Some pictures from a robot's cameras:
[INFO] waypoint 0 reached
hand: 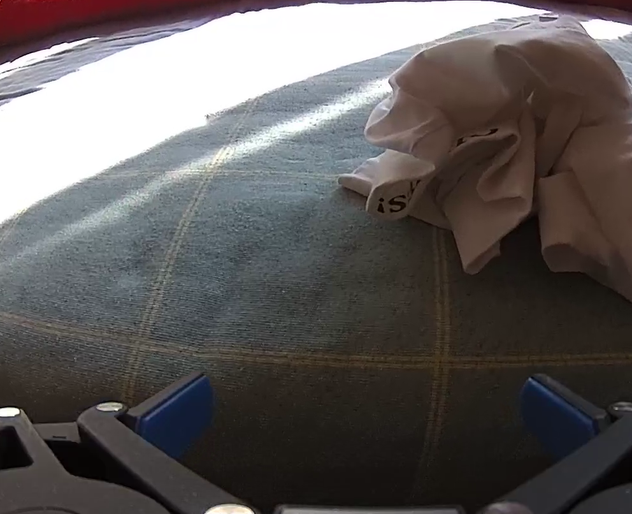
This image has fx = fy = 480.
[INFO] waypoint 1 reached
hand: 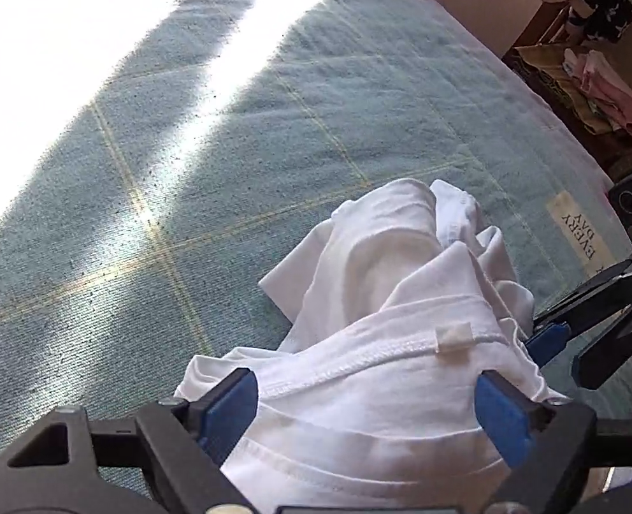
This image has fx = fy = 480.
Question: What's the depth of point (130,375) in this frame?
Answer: Roughly 211 mm.

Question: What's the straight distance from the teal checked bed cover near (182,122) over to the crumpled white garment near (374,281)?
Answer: Around 183 mm.

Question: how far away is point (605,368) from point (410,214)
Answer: roughly 151 mm

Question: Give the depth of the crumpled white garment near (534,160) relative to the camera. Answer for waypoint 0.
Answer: Approximately 232 mm.

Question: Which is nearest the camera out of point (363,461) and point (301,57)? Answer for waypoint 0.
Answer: Closer: point (363,461)

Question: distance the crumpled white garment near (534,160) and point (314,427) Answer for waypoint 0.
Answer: roughly 179 mm

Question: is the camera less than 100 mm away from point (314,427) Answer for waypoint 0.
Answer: no

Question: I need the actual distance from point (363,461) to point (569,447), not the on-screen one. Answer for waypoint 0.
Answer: Roughly 138 mm.

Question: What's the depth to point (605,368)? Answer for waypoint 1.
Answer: 237 mm, roughly.

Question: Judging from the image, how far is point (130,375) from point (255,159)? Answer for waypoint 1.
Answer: Approximately 167 mm.

